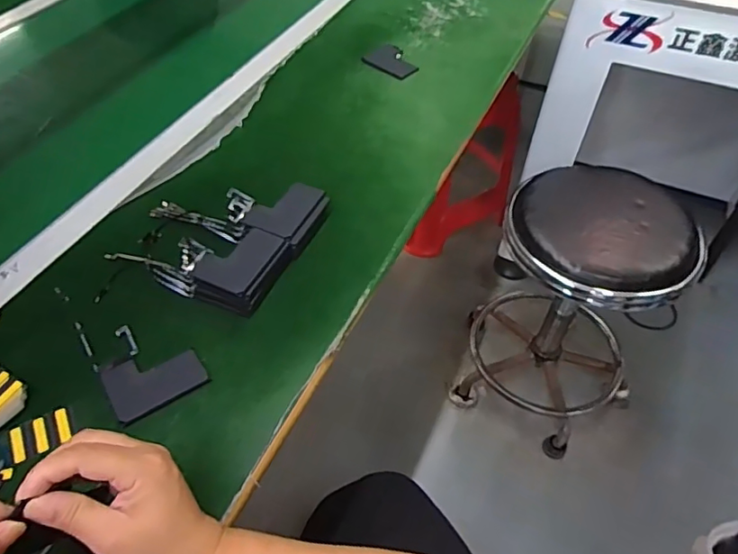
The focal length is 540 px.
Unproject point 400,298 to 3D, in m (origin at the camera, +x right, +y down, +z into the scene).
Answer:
(0.081, 0.058, 1.466)

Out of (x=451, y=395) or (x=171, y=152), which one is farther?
(x=451, y=395)

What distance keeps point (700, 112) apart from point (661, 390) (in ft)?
2.620

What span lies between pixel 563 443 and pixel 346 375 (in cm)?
49.9

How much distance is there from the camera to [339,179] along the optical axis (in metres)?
0.613

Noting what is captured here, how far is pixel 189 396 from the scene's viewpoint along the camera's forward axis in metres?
0.442

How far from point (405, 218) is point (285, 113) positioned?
248 mm

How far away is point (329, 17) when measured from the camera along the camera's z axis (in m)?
0.887

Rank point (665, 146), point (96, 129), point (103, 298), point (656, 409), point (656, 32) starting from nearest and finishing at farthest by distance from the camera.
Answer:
point (103, 298)
point (96, 129)
point (656, 32)
point (656, 409)
point (665, 146)

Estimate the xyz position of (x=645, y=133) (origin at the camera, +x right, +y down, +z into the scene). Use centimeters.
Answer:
(80.3, -41.7, 163.5)

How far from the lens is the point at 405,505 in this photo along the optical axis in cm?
72.0

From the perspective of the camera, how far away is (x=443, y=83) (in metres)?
0.753

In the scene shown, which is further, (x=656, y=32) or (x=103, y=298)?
(x=656, y=32)

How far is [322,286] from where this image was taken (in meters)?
0.522

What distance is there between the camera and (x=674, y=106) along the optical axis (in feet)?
5.144

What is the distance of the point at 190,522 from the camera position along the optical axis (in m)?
0.317

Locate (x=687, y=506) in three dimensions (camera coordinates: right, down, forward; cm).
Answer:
(65.8, 47.7, 116.6)

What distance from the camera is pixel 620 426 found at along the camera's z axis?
1265 mm

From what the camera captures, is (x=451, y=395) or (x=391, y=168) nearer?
(x=391, y=168)

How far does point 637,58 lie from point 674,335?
2.335 ft

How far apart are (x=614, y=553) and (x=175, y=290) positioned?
3.511ft

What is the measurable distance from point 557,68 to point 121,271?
0.928 meters

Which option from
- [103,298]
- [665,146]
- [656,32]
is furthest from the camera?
[665,146]
